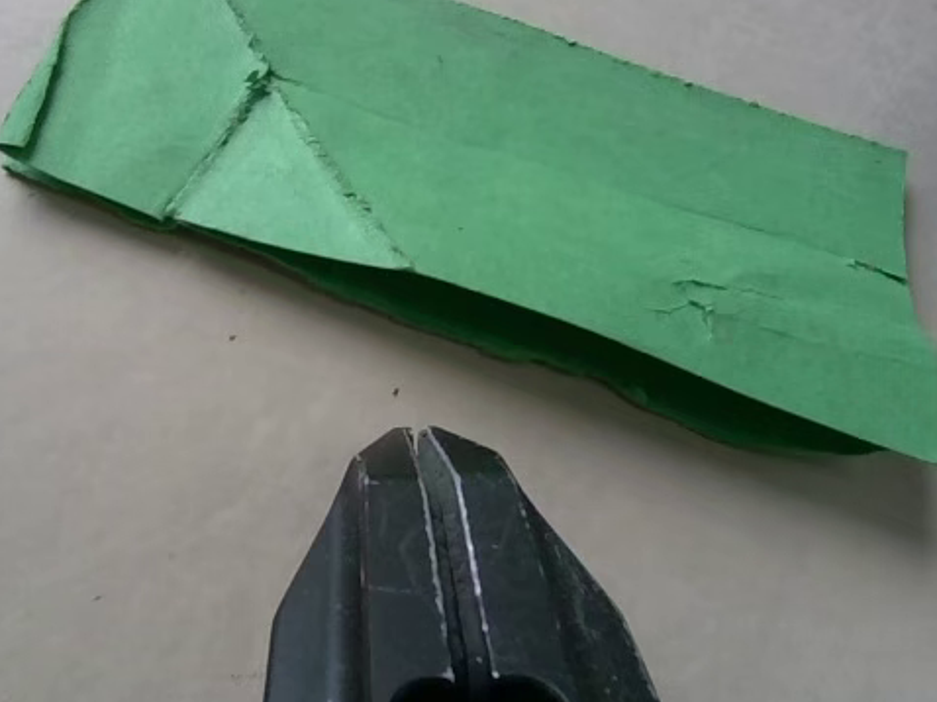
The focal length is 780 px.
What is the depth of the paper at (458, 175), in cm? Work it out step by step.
Physical size ≈ 14.3 cm
Edge pixels: (57, 39), (924, 333)
Size in pixels = √((924 − 57)² + (333 − 39)²) = 915 px
Depth = focal length × physical size ÷ size in pixels = 780 × 14.3 ÷ 915 = 12.2 cm
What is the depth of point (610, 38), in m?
0.144
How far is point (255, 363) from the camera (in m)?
0.110
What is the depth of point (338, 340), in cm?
11.2
